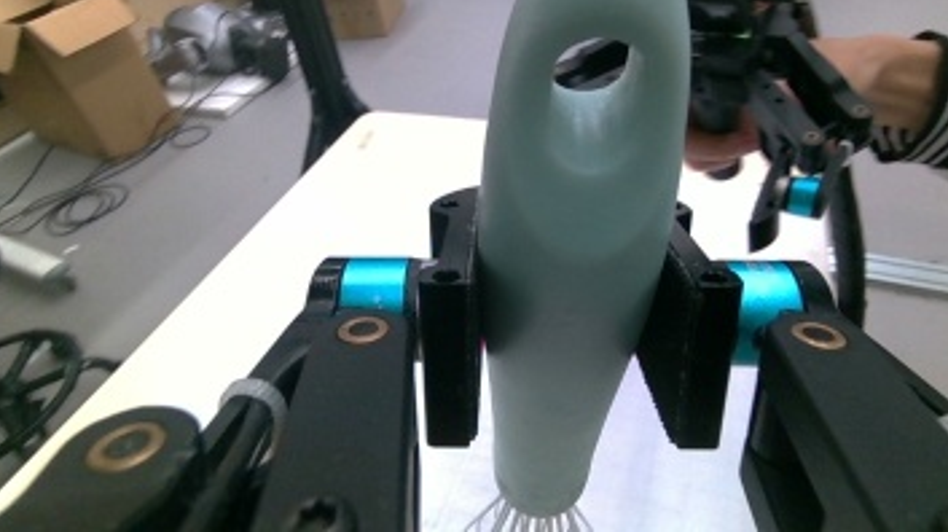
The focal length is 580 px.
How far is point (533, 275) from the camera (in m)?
0.09
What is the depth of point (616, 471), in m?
0.39
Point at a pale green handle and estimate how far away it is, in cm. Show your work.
Pixel: (581, 146)
Edge pixels: (482, 186), (668, 213)
Apparent size = √((668 - 482)² + (213 - 186)²) = 188 px
Actual size ≈ 2.7 cm
Depth = focal length × actual size / apparent size = 580 × 2.7 / 188 = 8.3 cm
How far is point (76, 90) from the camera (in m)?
1.83
